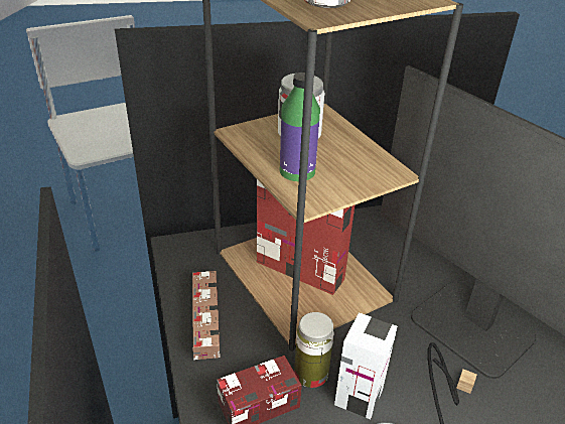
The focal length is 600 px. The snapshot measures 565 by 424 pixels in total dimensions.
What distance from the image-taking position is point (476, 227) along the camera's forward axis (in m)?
1.097

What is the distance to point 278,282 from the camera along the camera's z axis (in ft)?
4.259

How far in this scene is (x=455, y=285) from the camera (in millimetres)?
1300

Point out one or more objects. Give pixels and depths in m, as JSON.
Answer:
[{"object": "monitor", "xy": [537, 232], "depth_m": 0.998}, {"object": "box", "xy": [364, 365], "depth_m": 0.966}, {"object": "block", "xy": [466, 381], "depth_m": 1.078}]

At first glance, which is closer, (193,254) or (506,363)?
(506,363)

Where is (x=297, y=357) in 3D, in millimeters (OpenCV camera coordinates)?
(27, 258, 1060)

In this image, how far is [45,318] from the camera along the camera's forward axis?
0.998 meters

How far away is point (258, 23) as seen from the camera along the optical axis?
1302 millimetres

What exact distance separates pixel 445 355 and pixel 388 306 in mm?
161

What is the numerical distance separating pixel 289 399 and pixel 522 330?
0.518m

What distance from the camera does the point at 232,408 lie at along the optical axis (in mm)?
979

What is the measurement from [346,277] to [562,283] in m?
0.465

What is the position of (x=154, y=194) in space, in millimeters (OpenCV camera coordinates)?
(-308, -40, 1483)

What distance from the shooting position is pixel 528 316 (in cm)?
124.5

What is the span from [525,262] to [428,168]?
9.80 inches

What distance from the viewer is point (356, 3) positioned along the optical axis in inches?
33.94

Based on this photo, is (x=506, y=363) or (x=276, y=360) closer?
(x=276, y=360)
